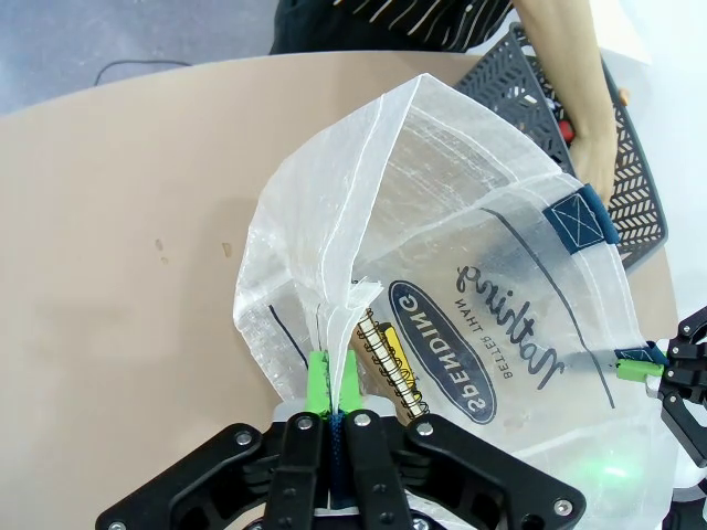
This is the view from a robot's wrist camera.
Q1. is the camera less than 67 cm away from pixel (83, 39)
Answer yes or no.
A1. No.

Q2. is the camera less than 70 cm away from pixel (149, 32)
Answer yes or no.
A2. No.

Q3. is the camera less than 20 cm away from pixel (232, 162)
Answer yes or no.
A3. No.

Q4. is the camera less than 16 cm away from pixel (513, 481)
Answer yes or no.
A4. Yes.

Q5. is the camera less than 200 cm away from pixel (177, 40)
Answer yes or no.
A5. Yes.

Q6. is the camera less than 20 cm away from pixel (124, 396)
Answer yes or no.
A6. No.

